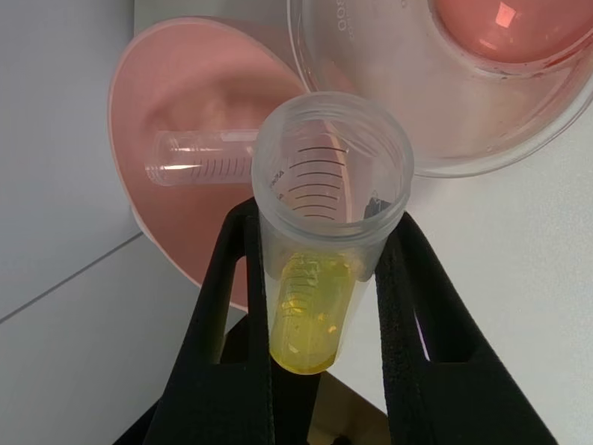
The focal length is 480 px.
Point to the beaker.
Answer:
[361, 56]

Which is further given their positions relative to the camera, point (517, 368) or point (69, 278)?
point (69, 278)

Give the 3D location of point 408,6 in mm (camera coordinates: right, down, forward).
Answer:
(50, -97, 220)

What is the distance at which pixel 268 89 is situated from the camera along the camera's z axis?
0.270 meters

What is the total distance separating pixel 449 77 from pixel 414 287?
0.156 metres

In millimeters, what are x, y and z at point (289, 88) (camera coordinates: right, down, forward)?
(-4, -73, 265)

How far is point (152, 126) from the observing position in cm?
27.2

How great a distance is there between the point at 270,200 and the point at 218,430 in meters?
0.047

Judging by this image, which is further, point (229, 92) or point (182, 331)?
point (182, 331)

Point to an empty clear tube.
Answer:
(200,157)

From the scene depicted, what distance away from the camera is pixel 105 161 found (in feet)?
1.187

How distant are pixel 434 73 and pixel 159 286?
0.411 metres

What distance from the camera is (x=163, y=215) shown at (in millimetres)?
286

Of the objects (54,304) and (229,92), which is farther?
(54,304)

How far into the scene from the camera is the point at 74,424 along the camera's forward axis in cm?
53.2

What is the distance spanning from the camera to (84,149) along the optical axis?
1.109 feet

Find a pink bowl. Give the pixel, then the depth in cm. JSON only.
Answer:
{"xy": [177, 78], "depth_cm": 26.1}

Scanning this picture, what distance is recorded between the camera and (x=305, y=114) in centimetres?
11.0

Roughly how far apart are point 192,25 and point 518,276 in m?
0.199

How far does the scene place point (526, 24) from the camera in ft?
0.647
